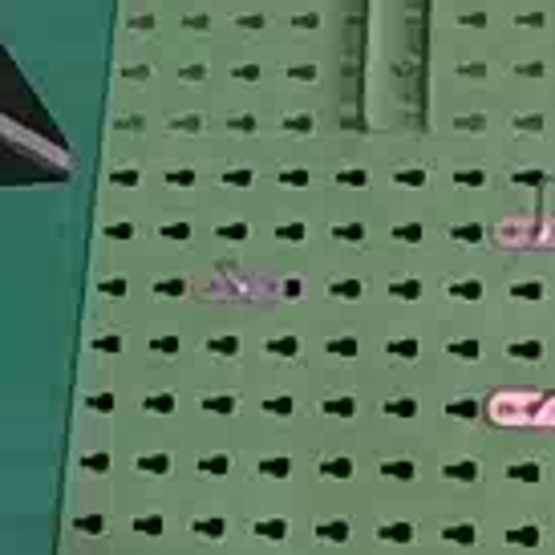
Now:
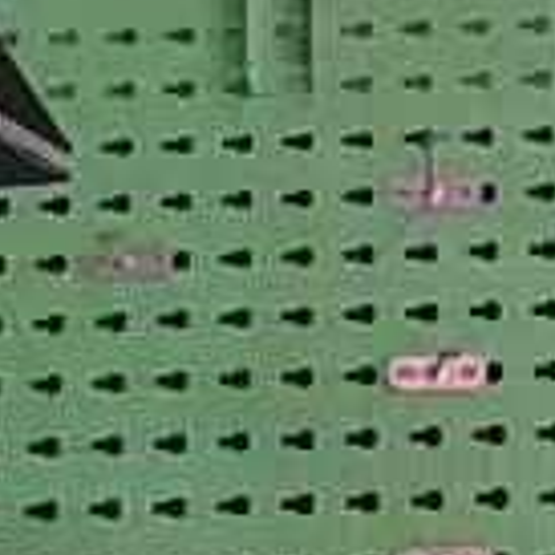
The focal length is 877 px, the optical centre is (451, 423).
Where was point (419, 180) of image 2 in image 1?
[527, 219]
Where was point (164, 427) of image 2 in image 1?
[268, 450]
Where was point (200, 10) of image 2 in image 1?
[321, 48]
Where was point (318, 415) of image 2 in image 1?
[417, 445]
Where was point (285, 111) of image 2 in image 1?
[398, 147]
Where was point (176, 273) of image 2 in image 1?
[286, 301]
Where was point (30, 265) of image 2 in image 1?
[149, 287]
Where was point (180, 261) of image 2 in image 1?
[291, 289]
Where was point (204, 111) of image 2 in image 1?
[320, 145]
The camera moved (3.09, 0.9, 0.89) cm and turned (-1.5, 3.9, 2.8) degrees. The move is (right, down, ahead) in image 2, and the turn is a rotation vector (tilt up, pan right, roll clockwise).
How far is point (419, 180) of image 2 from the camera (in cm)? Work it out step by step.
Match in image 1: (527, 219)
Lens distortion: small
With the camera's turn undone = (527, 219) rotated by (1.5, -3.9, -2.8) degrees = (457, 193)
Parallax in x = 457 - 419 = 38 px
Pixels from centre = 457 - 451 = 6 px
Depth = (focal length * move right - pixels from centre * move ahead) / parallax = (877 * 3.09 - 6 * 0.89) / 38 = (2709.93 - 5.34) / 38 = 2704.59 / 38 = 71.2 cm
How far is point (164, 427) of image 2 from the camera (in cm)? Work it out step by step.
Match in image 1: (268, 450)
Lens distortion: small
With the camera's turn undone = (268, 450) rotated by (1.5, -3.9, -2.8) degrees = (206, 438)
Parallax in x = 206 - 164 = 42 px
Pixels from centre = 206 - 451 = -245 px
Depth = (focal length * move right - pixels from centre * move ahead) / parallax = (877 * 3.09 - (-245) * 0.89) / 42 = (2709.93 - (-218.05)) / 42 = 2927.98 / 42 = 69.7 cm
